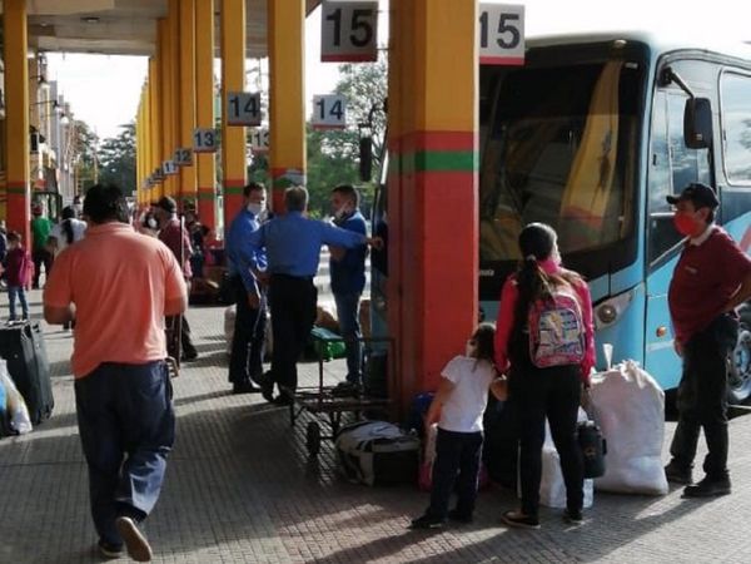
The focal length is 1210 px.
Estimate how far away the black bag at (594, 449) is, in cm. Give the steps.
Edge pixels: (588, 420), (598, 477)
Actual size: about 34.0 cm
Size in pixels = sqrt((598 - 588)^2 + (477 - 420)^2) = 58 px
Depth = focal length * actual size / size in pixels = 1210 * 34.0 / 58 = 709.3 cm
